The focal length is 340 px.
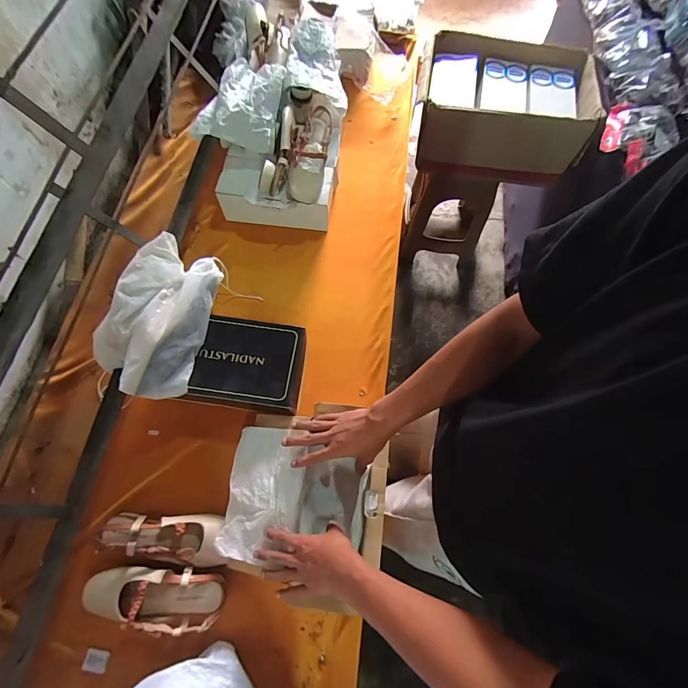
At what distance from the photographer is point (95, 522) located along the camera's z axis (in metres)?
0.622

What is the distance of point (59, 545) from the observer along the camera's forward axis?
554 mm

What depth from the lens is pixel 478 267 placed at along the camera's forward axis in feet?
5.480

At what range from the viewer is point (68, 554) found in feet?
1.864

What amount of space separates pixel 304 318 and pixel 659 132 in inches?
43.64

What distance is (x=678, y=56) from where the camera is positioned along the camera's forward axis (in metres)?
1.049

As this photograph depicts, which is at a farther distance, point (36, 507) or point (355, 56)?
point (355, 56)

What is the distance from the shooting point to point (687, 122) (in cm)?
104.6

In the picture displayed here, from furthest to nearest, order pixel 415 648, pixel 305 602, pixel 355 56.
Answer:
1. pixel 355 56
2. pixel 305 602
3. pixel 415 648

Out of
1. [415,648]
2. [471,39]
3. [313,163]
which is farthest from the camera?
[471,39]

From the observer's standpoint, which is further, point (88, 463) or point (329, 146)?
point (329, 146)

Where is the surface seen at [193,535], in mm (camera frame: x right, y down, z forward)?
(-273, 346, 623)

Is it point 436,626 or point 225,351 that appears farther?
point 225,351

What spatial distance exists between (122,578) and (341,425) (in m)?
0.459

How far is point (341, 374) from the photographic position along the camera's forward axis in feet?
2.513

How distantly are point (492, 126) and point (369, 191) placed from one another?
471mm

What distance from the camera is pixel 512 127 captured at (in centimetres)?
102.4

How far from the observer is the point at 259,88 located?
2.676 feet

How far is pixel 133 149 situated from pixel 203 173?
390 millimetres

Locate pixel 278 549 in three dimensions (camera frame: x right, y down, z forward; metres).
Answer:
(-0.105, 0.332, 0.556)

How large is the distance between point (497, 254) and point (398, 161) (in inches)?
37.40

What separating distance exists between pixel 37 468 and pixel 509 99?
1618 mm

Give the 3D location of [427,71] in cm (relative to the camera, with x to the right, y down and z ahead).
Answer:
(26.2, -84.9, 107.5)
